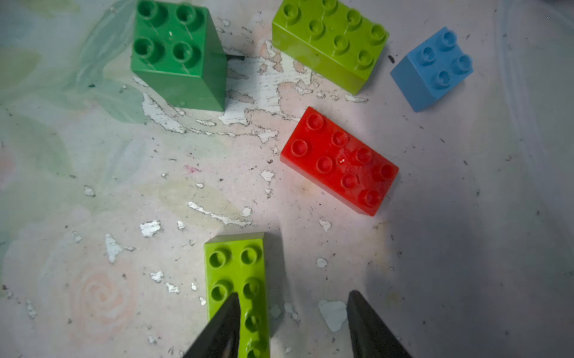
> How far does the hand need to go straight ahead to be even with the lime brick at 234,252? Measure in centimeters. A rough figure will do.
2
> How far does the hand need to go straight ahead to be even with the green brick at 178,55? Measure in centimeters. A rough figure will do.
5
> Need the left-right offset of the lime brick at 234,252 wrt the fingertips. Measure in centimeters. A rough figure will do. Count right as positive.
-3
